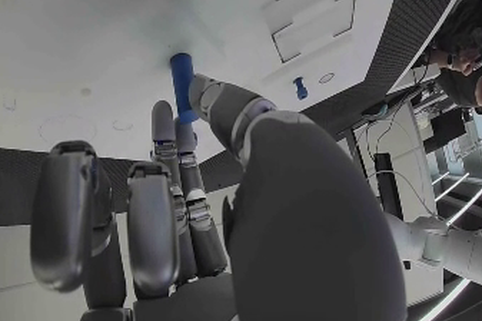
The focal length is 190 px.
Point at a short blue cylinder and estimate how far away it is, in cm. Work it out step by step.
Location: (180, 65)
Edge pixels: (180, 53), (190, 121)
Size in pixels = √((190 − 180)² + (121 − 53)²) = 69 px
True size ≈ 4.6 cm
Distance = focal length × true size ÷ size in pixels = 190 × 4.6 ÷ 69 = 12.7 cm
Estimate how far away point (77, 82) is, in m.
0.117
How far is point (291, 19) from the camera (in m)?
0.119
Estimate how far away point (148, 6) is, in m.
0.094
